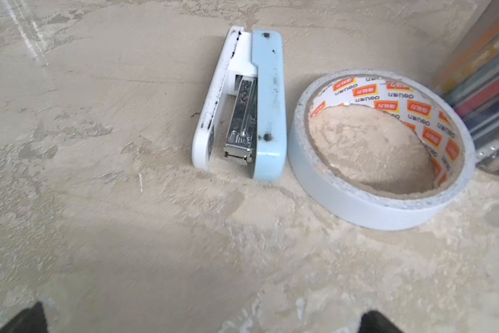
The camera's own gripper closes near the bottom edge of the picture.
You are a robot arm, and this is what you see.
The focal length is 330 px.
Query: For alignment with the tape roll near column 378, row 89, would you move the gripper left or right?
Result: My answer: right.
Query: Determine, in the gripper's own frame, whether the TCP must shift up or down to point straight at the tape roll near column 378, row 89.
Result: You'd move up.
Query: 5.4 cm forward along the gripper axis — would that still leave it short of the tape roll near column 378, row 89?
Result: yes
